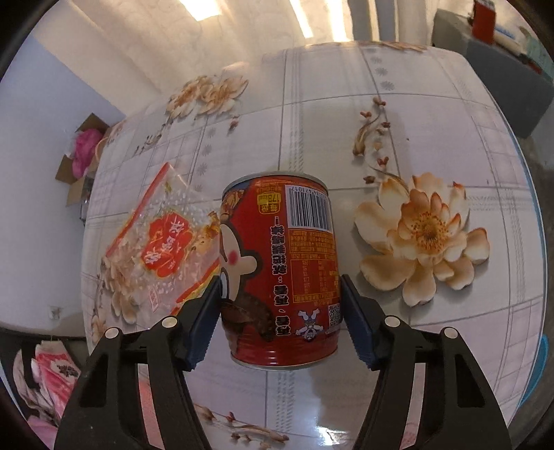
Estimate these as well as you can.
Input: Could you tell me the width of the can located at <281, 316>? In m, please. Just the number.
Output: 0.058
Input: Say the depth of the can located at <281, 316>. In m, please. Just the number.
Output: 0.086
